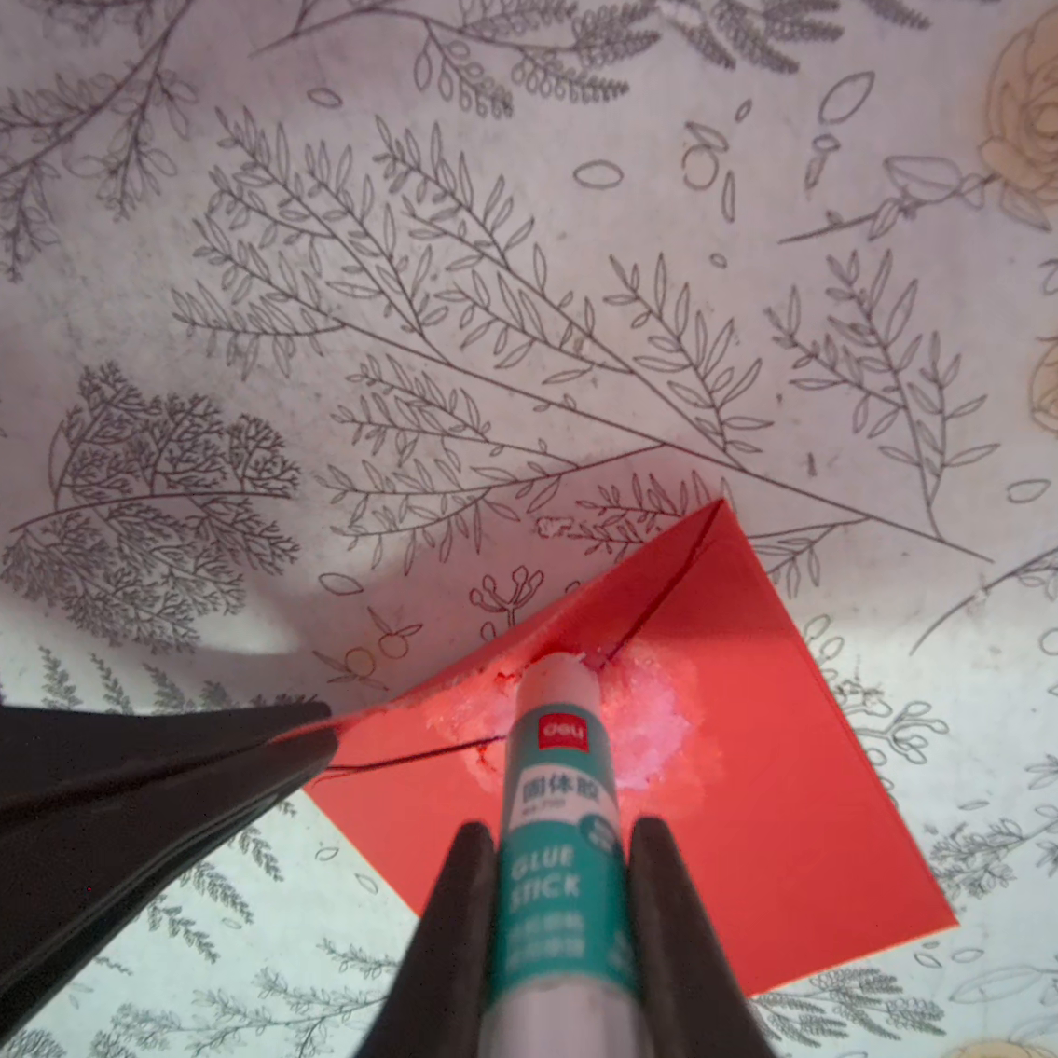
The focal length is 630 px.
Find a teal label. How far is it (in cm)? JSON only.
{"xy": [559, 917], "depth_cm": 6.8}
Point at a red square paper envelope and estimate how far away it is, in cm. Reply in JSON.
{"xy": [739, 758], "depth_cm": 13.9}
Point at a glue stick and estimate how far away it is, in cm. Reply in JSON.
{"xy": [565, 1018], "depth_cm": 6.1}
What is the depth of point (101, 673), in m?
0.137
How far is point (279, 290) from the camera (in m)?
0.112
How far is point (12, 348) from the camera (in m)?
0.115
